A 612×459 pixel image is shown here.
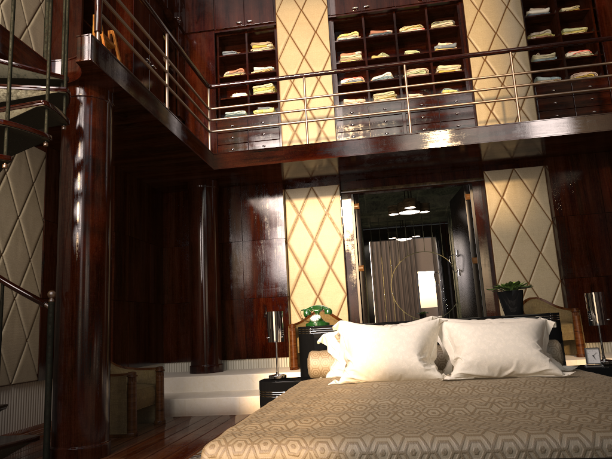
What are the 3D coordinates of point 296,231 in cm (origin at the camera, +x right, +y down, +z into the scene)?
(-10, 2, 566)

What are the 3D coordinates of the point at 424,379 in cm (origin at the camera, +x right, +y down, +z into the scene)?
(53, 68, 240)

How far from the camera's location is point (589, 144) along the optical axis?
197 inches

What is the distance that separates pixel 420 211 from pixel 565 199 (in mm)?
1661

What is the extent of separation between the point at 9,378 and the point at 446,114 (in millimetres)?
4679

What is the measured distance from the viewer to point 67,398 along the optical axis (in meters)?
2.94

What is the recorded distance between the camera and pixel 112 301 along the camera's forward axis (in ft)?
15.1

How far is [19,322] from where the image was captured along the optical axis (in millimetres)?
3770

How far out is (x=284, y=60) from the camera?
19.8 ft

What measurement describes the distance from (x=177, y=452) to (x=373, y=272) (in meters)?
4.72

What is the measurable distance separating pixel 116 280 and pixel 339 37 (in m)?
3.69

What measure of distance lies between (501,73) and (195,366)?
4.35m

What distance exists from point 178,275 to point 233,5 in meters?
3.27

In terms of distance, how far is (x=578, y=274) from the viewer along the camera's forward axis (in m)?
5.07

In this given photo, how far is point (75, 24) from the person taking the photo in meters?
4.43

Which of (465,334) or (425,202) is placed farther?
(425,202)

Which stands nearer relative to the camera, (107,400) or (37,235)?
(107,400)

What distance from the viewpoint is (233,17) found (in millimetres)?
6273

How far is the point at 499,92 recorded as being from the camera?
18.3 feet

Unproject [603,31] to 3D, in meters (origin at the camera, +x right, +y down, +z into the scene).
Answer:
(3.14, -2.08, 5.59)

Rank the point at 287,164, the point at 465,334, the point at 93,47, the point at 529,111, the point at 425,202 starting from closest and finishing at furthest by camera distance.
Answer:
the point at 465,334 < the point at 93,47 < the point at 287,164 < the point at 529,111 < the point at 425,202

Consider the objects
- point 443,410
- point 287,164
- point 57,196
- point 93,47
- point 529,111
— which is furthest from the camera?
point 529,111
